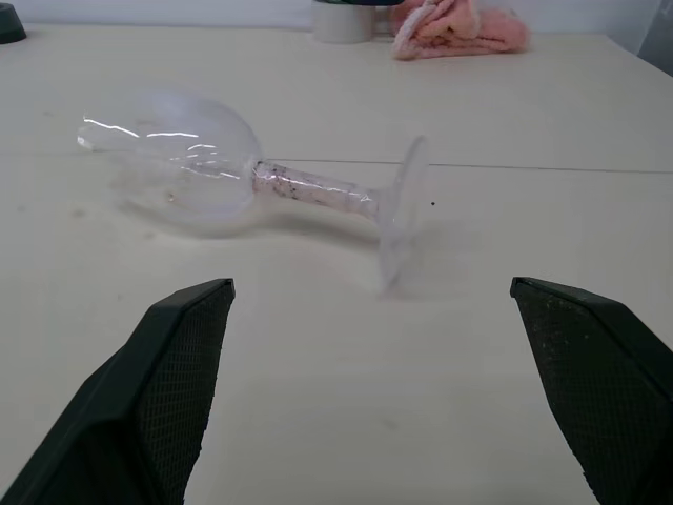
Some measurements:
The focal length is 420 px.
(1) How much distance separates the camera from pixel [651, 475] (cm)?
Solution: ~6.0 cm
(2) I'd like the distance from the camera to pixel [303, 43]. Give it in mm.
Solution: ~559 mm
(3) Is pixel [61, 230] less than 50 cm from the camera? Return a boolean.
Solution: true
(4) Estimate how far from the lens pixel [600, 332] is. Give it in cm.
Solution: ~7.1 cm
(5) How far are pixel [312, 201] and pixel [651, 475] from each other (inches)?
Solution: ~6.6 in
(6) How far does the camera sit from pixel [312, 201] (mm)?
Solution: ~206 mm
